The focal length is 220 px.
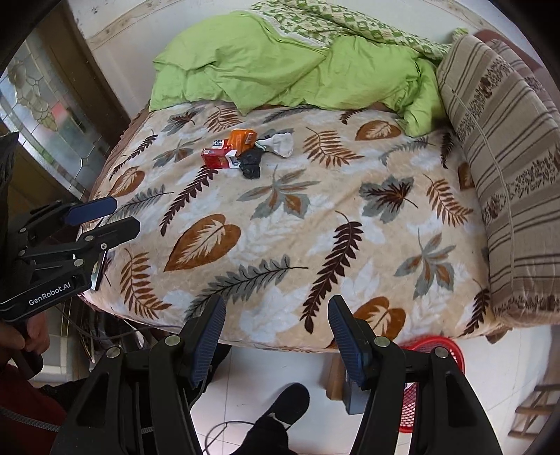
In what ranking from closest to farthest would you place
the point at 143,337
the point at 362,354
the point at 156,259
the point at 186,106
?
the point at 362,354
the point at 156,259
the point at 186,106
the point at 143,337

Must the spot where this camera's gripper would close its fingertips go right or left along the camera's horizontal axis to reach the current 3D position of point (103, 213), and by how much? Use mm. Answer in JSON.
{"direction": "left", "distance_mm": 172}

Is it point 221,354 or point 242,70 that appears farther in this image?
point 221,354

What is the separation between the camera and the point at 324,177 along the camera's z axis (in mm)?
473

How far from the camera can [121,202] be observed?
0.50m

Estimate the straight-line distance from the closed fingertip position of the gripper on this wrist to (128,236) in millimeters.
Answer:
127

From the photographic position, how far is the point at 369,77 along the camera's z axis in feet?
1.53

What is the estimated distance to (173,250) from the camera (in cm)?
42.7

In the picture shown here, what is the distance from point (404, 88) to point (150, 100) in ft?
3.40

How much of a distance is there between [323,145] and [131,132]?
2.503 ft

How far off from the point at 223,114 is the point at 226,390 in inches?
38.73

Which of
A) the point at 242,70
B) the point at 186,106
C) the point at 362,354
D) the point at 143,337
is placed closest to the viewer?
the point at 362,354

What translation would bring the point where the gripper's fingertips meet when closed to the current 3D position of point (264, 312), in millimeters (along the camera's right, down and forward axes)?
(-22, 90, 241)

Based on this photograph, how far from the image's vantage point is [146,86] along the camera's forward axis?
32.13 inches

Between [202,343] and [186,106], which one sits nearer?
[202,343]

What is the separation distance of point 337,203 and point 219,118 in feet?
1.55

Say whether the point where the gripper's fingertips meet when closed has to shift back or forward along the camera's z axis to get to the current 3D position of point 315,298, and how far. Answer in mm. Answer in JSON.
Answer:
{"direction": "forward", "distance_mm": 239}

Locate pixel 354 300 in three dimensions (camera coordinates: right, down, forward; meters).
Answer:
(0.138, 0.105, 0.356)

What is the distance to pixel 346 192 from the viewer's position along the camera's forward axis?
44.8 cm

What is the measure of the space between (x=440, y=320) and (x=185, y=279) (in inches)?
20.81

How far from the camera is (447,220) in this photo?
0.40m

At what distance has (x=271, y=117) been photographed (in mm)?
580

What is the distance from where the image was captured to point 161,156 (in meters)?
0.56

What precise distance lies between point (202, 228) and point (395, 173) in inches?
18.66

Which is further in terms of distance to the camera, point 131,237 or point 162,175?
point 162,175

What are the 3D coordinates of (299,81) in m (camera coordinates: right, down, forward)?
(0.074, -0.509, 0.545)

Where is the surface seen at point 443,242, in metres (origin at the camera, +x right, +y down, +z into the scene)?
(0.378, 0.003, 0.377)
